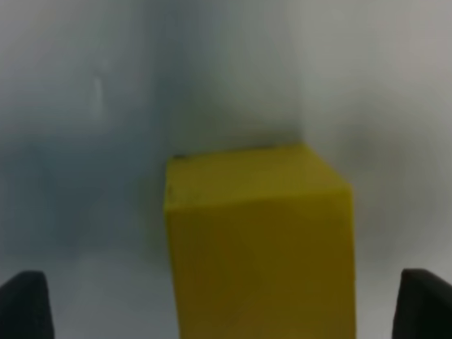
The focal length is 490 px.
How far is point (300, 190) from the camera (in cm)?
12.1
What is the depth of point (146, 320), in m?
0.174
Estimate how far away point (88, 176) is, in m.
0.160
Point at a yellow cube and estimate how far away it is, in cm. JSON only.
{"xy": [261, 249], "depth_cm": 12.1}
